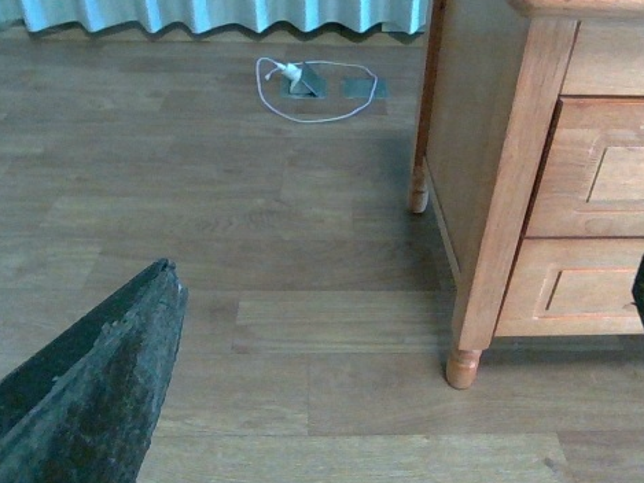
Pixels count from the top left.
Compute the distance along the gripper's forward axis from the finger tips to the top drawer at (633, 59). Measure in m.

around 0.336 m

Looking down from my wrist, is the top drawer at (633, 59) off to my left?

no

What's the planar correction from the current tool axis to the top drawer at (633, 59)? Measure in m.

right by 0.216 m and down by 0.069 m

